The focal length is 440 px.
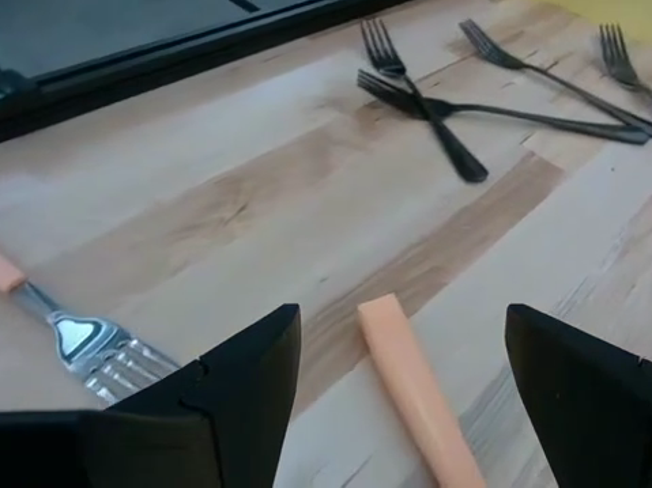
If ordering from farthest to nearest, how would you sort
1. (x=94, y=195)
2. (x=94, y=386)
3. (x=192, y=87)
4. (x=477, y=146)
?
(x=192, y=87) > (x=477, y=146) > (x=94, y=195) > (x=94, y=386)

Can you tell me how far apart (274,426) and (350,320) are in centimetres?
11.3

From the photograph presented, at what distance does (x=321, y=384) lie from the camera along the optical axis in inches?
7.03

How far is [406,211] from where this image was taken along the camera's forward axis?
24.0 cm

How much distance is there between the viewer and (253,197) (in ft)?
0.79

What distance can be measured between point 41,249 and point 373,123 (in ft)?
0.64

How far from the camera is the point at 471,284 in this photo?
21.1 cm

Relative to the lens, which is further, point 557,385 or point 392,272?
point 392,272

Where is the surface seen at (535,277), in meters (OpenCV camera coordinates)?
(0.106, 0.017, 0.214)

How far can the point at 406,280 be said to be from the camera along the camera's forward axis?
0.694 feet

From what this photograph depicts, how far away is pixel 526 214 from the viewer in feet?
0.80

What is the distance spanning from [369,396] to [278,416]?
9.5cm

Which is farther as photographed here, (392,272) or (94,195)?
(94,195)

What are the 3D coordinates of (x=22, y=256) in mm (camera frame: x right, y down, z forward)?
(-139, 6, 213)

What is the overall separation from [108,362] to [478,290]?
164 millimetres

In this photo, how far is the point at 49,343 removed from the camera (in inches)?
7.29

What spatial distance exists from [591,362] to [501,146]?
23.7 centimetres

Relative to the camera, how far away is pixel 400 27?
37.1 centimetres

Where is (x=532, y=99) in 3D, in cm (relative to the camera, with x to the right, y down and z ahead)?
(15.4, -10.7, 31.5)

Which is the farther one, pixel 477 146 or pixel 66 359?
pixel 477 146

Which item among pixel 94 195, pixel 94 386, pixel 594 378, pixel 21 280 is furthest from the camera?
pixel 94 195

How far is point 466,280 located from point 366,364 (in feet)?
0.22

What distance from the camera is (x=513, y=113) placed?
0.977 ft
